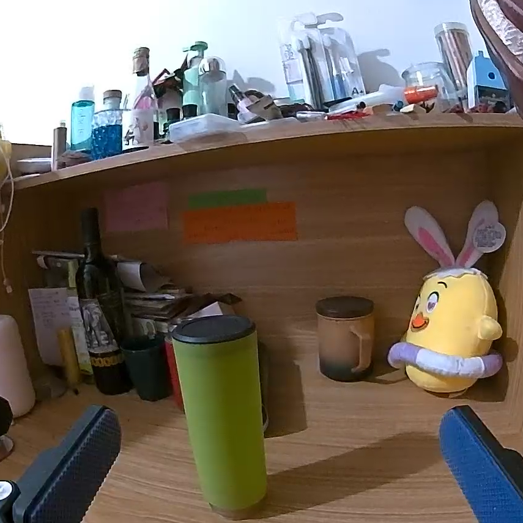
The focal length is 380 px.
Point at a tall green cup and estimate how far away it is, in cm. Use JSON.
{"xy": [216, 355], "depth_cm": 26.2}
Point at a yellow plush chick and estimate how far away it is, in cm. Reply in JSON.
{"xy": [454, 315], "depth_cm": 45.1}
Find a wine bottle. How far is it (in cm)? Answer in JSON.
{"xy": [97, 282], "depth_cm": 52.8}
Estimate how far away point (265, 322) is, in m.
0.680
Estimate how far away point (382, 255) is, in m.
0.602
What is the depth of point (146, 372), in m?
0.525
